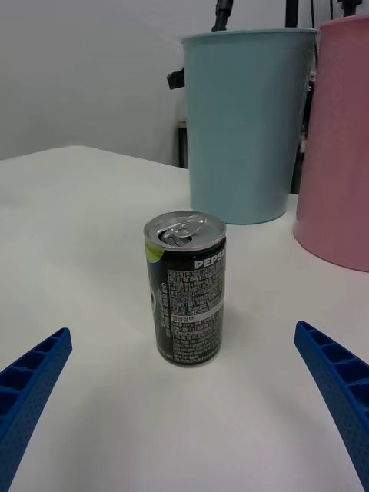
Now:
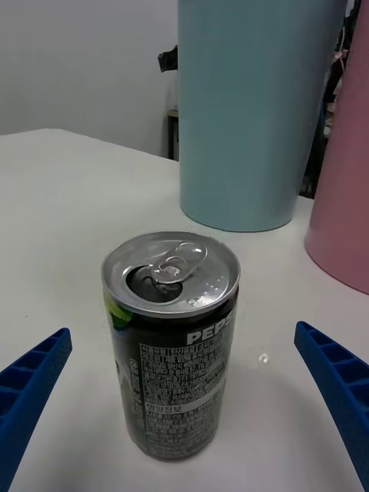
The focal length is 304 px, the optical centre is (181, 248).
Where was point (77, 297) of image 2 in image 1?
[114, 273]
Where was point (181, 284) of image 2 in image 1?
[190, 237]
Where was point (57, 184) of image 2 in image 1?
[87, 192]
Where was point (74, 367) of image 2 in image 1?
[117, 316]
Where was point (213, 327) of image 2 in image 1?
[210, 258]
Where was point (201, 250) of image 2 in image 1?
[202, 221]
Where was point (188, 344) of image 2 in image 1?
[196, 268]
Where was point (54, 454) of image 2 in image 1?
[110, 364]
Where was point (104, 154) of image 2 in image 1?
[124, 166]
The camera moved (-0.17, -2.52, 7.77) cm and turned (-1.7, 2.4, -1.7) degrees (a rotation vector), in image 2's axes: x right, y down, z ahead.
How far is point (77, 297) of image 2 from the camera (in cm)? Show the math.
In image 1: (114, 273)
Lens distortion: small
Without the rotation = (114, 273) rotated by (1.7, -2.4, 1.7) degrees = (100, 262)
Disparity in y = 262 - 297 = -35 px
Pixels from centre = 262 - 248 = 14 px
Depth = (focal length * move down - pixels from centre * move ahead) / disparity = (304 * (-2.52) - 14 * 7.77) / (-35) = (-766.08 - 108.78) / (-35) = -874.86 / (-35) = 25.0 cm
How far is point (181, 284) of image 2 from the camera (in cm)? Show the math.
In image 1: (190, 237)
Lens distortion: small
Without the rotation = (190, 237) rotated by (1.7, -2.4, 1.7) degrees = (178, 228)
Disparity in y = 228 - 284 = -56 px
Pixels from centre = 228 - 248 = -20 px
Depth = (focal length * move down - pixels from centre * move ahead) / disparity = (304 * (-2.52) - (-20) * 7.77) / (-56) = (-766.08 - (-155.4)) / (-56) = -610.68 / (-56) = 10.9 cm
